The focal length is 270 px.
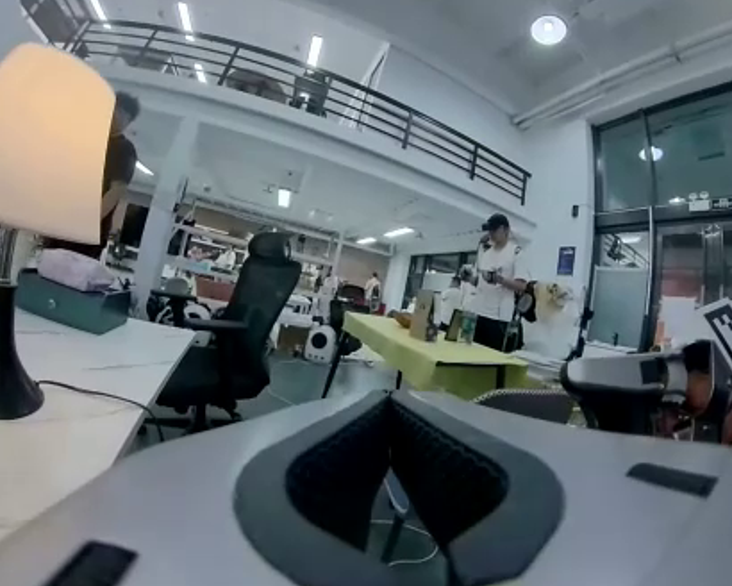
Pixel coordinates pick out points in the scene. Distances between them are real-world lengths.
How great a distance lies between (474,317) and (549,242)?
360.9 centimetres

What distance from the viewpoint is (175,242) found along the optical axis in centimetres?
303.8

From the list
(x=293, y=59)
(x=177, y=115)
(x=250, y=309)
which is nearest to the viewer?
(x=250, y=309)

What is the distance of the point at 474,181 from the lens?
3.67 metres

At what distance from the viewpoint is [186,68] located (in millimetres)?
2355

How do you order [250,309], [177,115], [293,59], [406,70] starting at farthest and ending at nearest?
[406,70] → [293,59] → [177,115] → [250,309]

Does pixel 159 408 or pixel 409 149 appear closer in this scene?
pixel 159 408

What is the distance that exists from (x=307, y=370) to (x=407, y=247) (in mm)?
4269

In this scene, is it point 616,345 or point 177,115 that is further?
point 616,345

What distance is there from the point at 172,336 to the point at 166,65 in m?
3.87

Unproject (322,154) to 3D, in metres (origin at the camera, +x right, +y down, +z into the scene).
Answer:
(-0.537, -1.625, 2.935)

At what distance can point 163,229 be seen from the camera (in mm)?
2459

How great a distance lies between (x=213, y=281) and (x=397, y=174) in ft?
9.29

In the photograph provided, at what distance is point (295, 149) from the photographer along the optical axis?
286.1 centimetres

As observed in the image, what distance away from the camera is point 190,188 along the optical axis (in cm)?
267.2

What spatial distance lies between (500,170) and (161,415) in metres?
5.30

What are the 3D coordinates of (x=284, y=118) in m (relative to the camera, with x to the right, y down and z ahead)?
(-0.958, -1.960, 2.664)

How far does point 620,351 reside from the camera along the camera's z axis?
2.67 m

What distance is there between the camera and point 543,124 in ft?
13.20

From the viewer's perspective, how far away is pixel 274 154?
325.6 centimetres

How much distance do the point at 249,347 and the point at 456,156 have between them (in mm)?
3929

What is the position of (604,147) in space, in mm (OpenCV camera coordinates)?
(4026, -2378, 3199)
